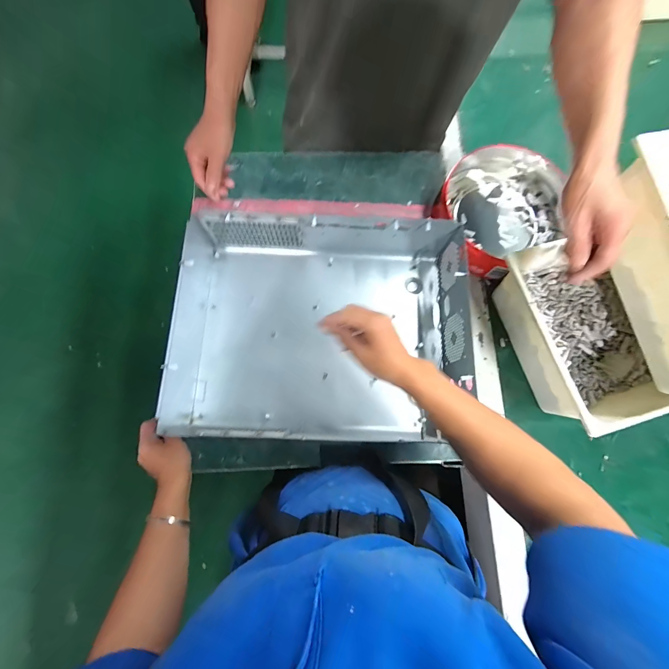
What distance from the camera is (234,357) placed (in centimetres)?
52.2

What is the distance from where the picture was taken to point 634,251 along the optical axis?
424 millimetres

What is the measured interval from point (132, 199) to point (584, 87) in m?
2.020

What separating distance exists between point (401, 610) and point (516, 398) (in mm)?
458

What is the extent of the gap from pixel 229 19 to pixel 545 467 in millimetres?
653

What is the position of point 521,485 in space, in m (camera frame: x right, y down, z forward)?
(0.168, 0.135, 0.272)

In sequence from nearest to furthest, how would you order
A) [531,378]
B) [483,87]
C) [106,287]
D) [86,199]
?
[531,378], [483,87], [106,287], [86,199]

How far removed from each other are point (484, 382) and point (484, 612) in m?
0.380

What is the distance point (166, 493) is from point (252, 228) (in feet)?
1.334

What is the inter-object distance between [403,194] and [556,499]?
1.752 ft

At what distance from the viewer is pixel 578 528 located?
230 mm

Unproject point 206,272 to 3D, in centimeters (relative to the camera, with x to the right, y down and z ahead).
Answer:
(-22.3, -10.8, 53.0)

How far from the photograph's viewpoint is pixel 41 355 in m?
1.760

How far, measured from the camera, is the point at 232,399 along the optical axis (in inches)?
20.02

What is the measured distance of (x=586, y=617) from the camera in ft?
0.590

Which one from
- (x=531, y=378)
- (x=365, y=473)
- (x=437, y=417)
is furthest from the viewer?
(x=531, y=378)

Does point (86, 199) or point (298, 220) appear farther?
point (86, 199)

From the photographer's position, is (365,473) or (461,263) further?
(461,263)

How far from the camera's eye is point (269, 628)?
18.6cm

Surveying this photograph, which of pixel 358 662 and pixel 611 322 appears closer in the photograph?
pixel 358 662

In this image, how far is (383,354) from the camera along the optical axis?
32.1 cm

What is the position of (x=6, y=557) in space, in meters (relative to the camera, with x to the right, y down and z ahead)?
(-1.724, 1.173, 1.597)

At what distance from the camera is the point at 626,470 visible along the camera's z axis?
0.497 m
